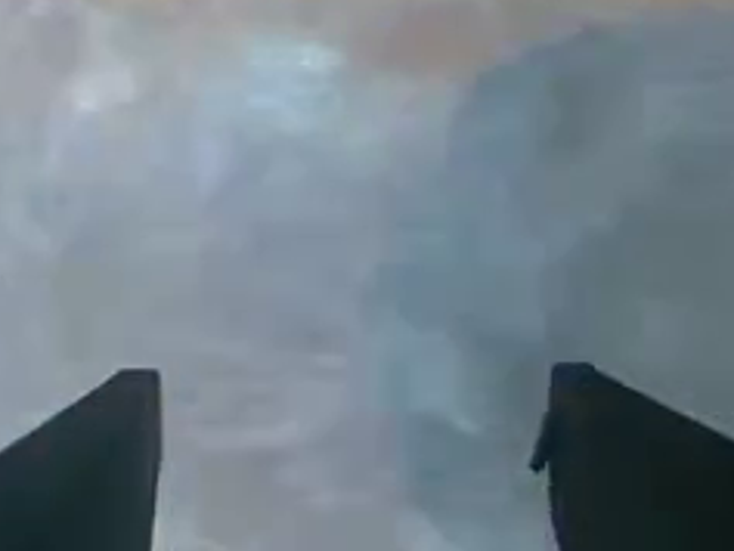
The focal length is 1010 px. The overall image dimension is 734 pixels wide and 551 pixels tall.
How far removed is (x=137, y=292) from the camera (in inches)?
8.67

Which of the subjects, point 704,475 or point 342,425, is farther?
point 342,425

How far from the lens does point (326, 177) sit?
0.23m

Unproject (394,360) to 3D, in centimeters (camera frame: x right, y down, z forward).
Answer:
(0.5, 1.9, 23.0)

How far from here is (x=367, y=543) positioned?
22.7cm

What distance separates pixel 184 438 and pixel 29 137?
2.94 inches

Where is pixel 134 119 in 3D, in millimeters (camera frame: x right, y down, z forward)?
(-53, -35, 221)

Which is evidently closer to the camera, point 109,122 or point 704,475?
point 704,475

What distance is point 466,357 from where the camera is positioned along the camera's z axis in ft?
0.76

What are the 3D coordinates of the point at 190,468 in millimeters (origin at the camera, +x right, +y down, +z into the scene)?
(-39, 43, 221)

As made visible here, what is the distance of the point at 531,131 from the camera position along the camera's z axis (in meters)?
0.24

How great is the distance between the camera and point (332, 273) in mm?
228

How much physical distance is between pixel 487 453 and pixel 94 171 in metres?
0.11

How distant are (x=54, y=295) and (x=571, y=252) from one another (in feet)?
0.39

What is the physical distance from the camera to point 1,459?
78 millimetres

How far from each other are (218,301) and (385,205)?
0.04 m

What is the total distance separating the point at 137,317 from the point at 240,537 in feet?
0.17

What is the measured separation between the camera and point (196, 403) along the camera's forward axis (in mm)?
221

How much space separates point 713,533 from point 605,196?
16.9cm

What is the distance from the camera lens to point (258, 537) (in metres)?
0.22
